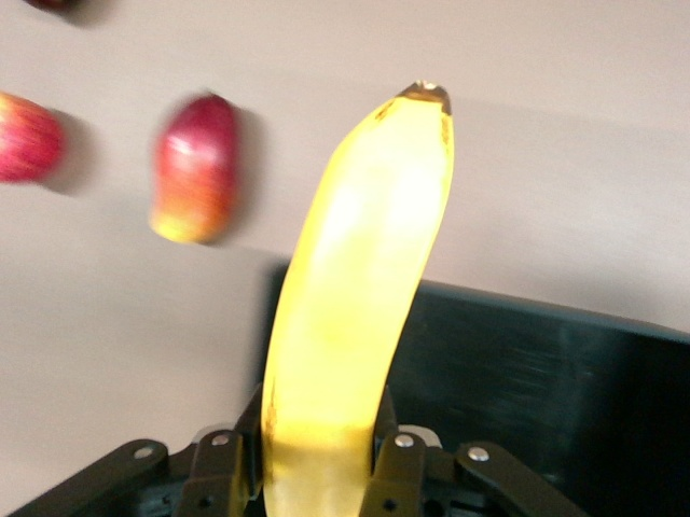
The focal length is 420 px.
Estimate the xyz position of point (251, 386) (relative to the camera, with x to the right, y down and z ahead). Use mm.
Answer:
(-89, 114, 385)

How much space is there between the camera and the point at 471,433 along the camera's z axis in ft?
1.193

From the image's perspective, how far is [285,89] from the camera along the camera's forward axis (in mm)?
352

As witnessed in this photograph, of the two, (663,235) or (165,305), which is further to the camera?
(165,305)

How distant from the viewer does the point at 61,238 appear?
1.279 feet

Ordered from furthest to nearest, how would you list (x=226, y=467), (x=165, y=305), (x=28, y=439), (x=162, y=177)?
1. (x=28, y=439)
2. (x=165, y=305)
3. (x=162, y=177)
4. (x=226, y=467)

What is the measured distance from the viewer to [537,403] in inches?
13.98

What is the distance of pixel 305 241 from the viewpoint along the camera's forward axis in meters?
0.119

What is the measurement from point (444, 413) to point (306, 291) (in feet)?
0.962

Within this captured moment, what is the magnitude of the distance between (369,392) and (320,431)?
0.019 m

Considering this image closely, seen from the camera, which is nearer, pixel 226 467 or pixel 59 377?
pixel 226 467

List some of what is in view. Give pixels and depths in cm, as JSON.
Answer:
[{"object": "mango", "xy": [194, 167], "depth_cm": 31.0}]

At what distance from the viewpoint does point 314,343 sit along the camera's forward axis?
0.118 meters

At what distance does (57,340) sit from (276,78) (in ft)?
1.065

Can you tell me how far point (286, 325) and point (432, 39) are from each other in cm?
30.7

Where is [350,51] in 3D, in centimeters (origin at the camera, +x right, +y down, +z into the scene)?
(0.2, -17.6, 34.4)

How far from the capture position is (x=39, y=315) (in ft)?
1.314

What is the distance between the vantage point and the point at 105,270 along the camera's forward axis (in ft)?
1.275
